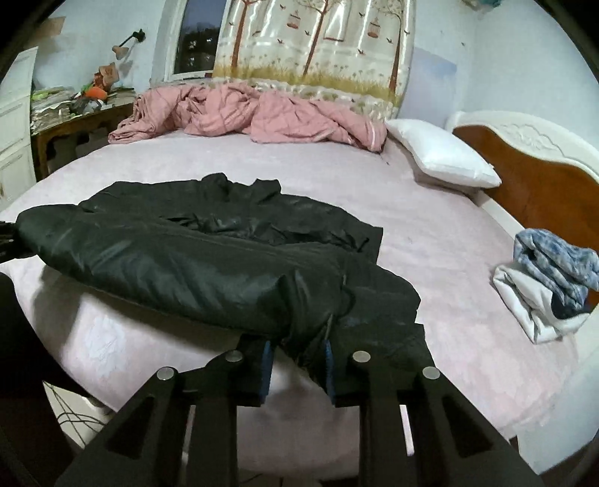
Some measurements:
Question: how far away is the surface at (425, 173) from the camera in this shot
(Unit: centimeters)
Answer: I'd estimate 74.2 centimeters.

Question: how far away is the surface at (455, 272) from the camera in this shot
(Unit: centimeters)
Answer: I'd estimate 37.4 centimeters.

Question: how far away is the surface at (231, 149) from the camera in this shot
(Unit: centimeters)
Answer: I'd estimate 81.4 centimeters.

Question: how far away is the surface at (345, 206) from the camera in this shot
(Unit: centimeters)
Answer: I'd estimate 52.0 centimeters.

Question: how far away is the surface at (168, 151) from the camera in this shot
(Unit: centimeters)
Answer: I'd estimate 74.1 centimeters.

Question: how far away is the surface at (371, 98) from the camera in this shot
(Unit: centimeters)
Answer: I'd estimate 109.1 centimeters.

